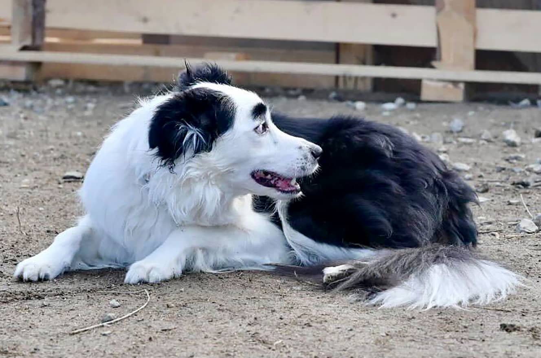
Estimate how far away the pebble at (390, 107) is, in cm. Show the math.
Endpoints: (380, 106), (398, 106)
Physical size ≈ 18.6 cm
Apparent size = 398 - 380 = 18 px
Focal length ≈ 810 px
Depth = focal length * physical size / apparent size = 810 * 18.6 / 18 = 837.0 cm
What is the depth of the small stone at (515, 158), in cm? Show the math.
Endpoints: (504, 159), (525, 156)
Physical size ≈ 17.4 cm
Apparent size = sqrt((525 - 504)^2 + (159 - 156)^2) = 21 px
Depth = focal length * physical size / apparent size = 810 * 17.4 / 21 = 671.1 cm
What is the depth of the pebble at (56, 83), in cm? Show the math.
Endpoints: (47, 83), (65, 83)
Physical size ≈ 23.2 cm
Apparent size = 65 - 47 = 18 px
Depth = focal length * physical size / apparent size = 810 * 23.2 / 18 = 1044.0 cm
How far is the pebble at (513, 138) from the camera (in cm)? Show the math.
Endpoints: (502, 138), (521, 138)
Physical size ≈ 16.2 cm
Apparent size = 521 - 502 = 19 px
Depth = focal length * physical size / apparent size = 810 * 16.2 / 19 = 690.6 cm
